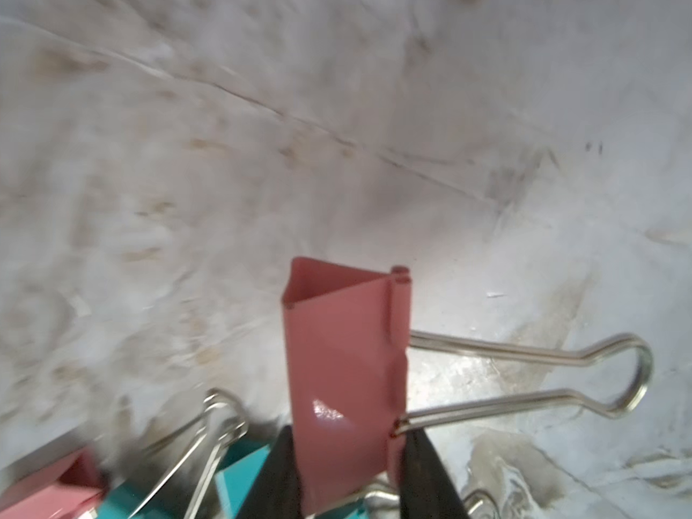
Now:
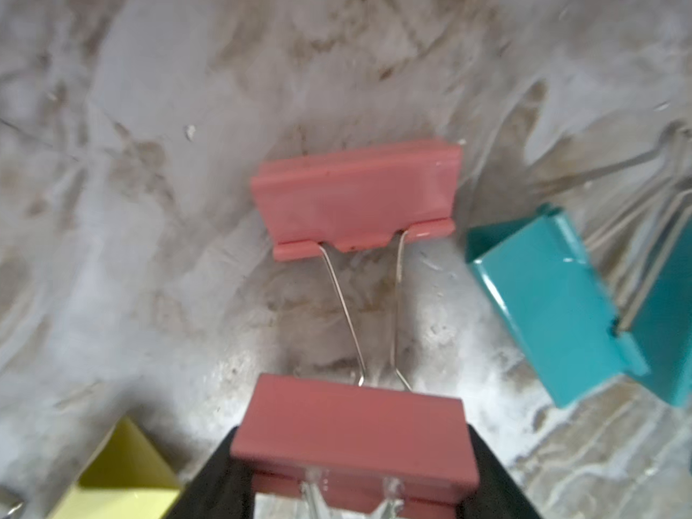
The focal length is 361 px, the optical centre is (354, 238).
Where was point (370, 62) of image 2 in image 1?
[35, 415]
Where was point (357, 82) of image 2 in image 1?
[33, 426]
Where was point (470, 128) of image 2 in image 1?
[98, 430]
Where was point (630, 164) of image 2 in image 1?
[195, 422]
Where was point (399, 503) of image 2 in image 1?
out of view
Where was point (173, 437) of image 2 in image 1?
out of view
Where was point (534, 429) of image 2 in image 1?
out of view
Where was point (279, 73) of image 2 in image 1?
out of view
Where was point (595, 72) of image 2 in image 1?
[149, 381]
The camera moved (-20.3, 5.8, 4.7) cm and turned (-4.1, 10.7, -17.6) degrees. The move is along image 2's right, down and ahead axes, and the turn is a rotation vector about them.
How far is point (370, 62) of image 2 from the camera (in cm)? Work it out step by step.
In image 1: (35, 415)
Lens distortion: small, but non-square pixels can throw off triangulation
Depth ≈ 9.8 cm
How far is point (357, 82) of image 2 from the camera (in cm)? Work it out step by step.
In image 1: (33, 426)
Lens distortion: small, but non-square pixels can throw off triangulation
Depth ≈ 9.8 cm
